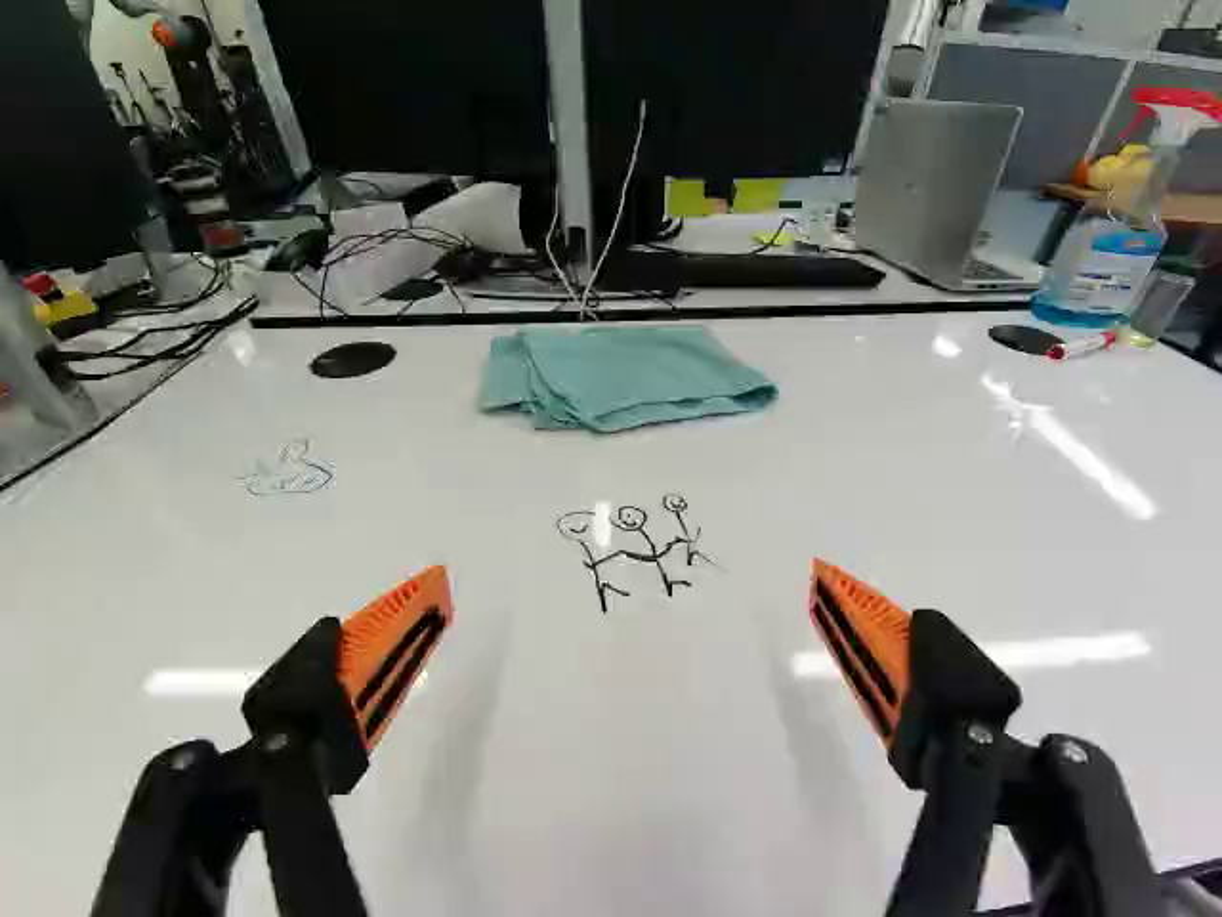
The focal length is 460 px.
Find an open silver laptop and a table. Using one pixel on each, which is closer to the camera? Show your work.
Open silver laptop: at (940, 191), depth ≈ 66.4 cm
Table: at (174, 554), depth ≈ 30.2 cm
Compare the depths: 30.2 < 66.4
Closer: table
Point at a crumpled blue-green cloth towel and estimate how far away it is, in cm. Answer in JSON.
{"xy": [629, 375], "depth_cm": 45.8}
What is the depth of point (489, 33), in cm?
52.0
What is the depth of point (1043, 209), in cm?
203.3
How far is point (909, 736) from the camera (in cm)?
11.6
